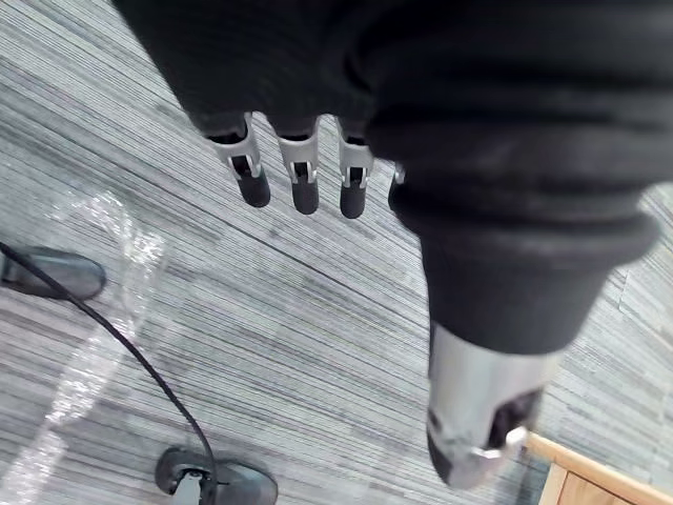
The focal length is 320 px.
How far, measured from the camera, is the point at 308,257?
1.909ft

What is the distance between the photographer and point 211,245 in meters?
0.52

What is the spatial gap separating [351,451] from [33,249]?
59.8 cm

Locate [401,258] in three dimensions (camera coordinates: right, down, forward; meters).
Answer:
(0.116, -0.010, 0.656)

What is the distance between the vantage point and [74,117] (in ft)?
1.47

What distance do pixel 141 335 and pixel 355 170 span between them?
1.527ft

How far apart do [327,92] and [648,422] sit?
1.46 meters

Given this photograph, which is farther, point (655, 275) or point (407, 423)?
point (655, 275)

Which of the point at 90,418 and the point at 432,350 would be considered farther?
the point at 90,418

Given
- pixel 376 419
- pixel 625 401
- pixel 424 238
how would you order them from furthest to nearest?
pixel 625 401 → pixel 376 419 → pixel 424 238

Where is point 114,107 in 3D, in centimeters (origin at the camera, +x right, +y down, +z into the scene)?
(-33.7, -22.7, 46.8)

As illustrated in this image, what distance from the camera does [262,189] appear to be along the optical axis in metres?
0.17

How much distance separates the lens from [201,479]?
1.631 ft

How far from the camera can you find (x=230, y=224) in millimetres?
532

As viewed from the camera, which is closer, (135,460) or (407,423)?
(135,460)

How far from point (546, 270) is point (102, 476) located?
63.8 centimetres

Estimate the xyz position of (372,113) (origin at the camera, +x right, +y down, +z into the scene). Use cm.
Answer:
(0.5, -2.8, 6.0)

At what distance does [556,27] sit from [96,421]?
62.2 centimetres

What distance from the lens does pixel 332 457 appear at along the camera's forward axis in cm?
59.6

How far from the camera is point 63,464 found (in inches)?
17.39

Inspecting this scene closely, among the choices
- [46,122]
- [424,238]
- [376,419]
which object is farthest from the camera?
[376,419]

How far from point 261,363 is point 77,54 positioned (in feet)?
1.75

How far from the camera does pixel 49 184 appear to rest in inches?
17.25
